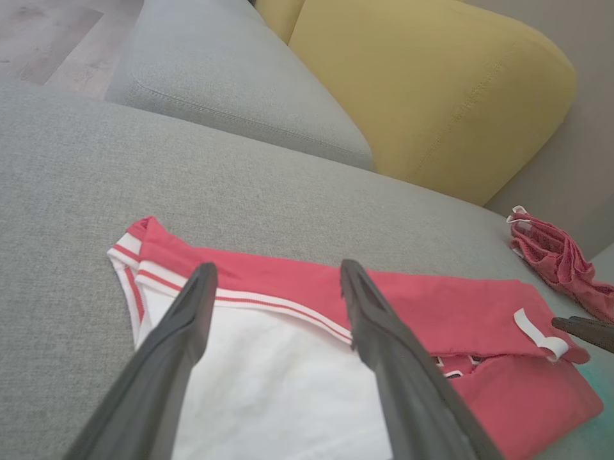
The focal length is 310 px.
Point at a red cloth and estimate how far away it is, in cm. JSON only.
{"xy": [542, 243], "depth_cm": 46.1}
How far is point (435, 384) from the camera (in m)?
0.064
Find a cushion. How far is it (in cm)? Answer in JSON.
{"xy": [210, 72], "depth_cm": 59.7}
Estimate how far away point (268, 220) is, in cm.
28.3
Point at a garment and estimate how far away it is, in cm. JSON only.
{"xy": [281, 403], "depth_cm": 16.2}
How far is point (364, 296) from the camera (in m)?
0.088
